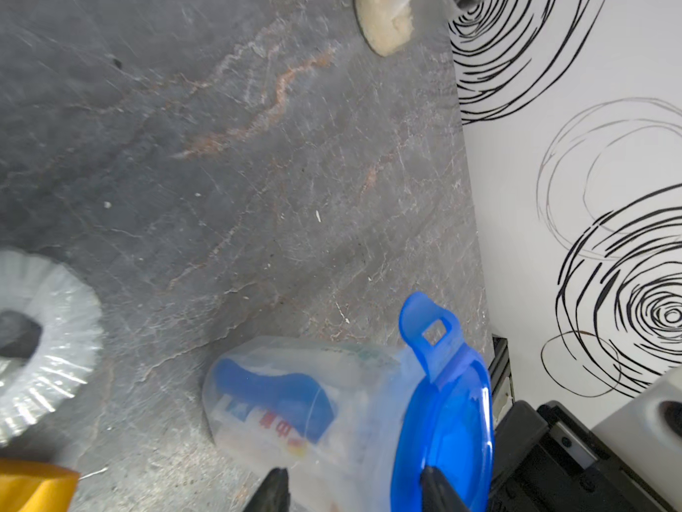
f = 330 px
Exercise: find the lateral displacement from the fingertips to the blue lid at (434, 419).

That's 25 mm to the right.

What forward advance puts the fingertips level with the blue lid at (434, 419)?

Approximately 14 mm.

